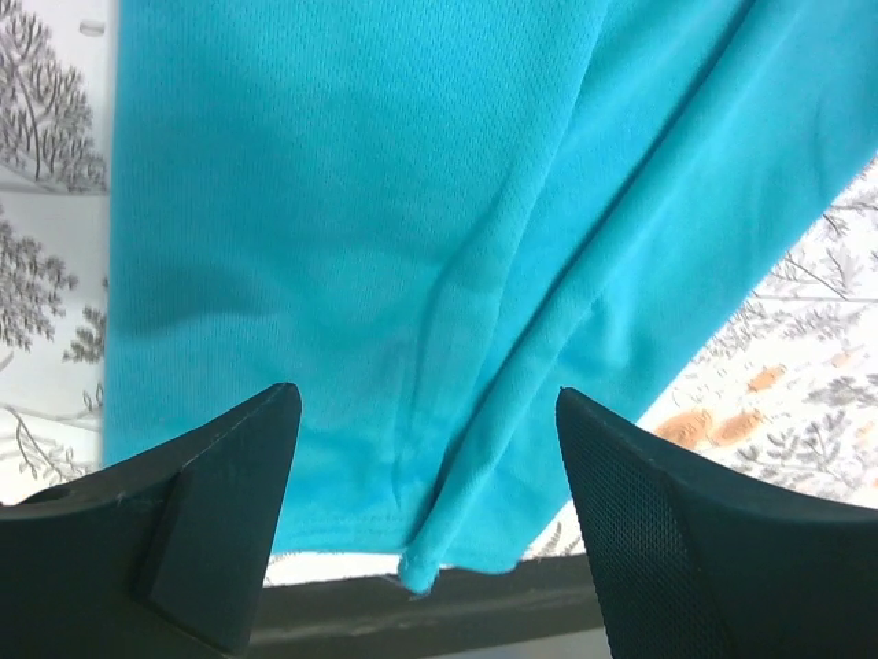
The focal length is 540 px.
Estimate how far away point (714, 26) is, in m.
0.15
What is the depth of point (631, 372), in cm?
23.5
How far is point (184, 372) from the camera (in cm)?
17.8
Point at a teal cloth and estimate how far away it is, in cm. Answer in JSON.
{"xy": [431, 213], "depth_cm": 16.4}
